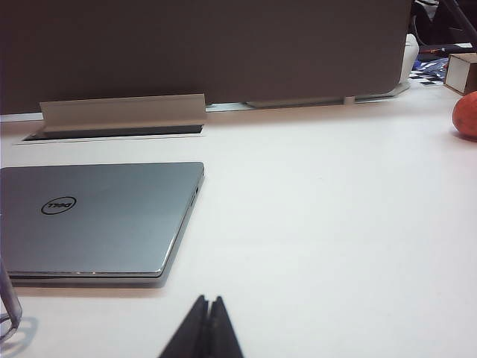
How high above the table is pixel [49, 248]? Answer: Approx. 2.0 centimeters
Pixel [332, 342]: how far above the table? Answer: Approx. 0.0 centimeters
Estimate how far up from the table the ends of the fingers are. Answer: Approx. 15.9 centimeters
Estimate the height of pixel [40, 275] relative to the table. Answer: Approx. 1.7 centimeters
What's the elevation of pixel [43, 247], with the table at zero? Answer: Approx. 2.1 centimeters
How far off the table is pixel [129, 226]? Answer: Approx. 2.1 centimeters
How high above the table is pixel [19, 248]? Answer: Approx. 2.0 centimeters
